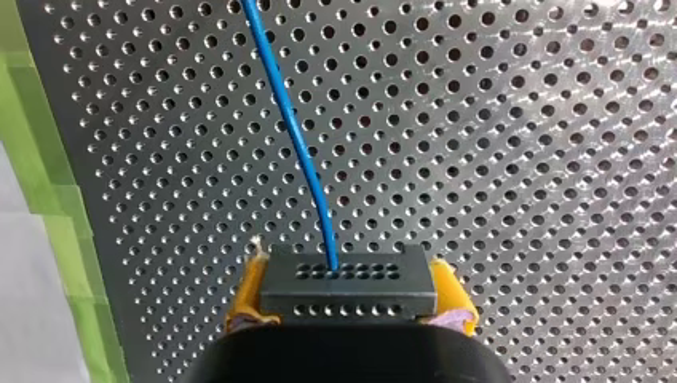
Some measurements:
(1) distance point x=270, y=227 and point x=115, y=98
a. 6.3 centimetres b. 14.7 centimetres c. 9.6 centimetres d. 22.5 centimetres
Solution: b
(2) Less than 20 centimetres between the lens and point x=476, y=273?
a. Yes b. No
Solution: b
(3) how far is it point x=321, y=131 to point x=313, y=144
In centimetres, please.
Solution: 1.1 centimetres
